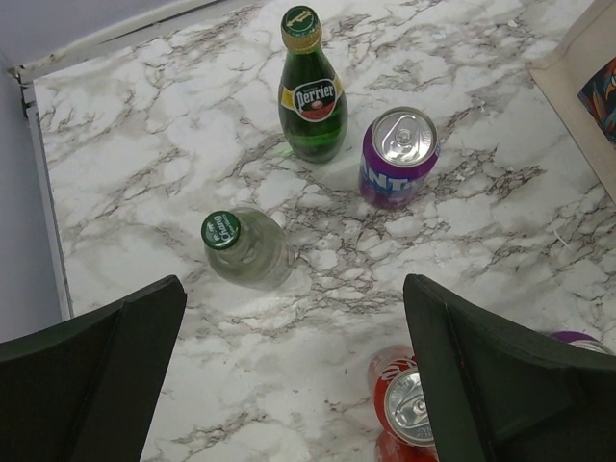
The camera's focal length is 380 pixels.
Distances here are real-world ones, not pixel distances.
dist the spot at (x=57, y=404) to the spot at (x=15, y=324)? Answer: 41.3 centimeters
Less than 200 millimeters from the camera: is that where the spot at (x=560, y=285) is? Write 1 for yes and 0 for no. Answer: 0
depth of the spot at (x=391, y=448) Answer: 31.7 centimeters
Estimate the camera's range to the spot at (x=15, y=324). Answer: 39.1 centimeters
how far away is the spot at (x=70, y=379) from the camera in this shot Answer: 7.8 centimeters
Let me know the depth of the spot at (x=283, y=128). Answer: 37.6 centimeters
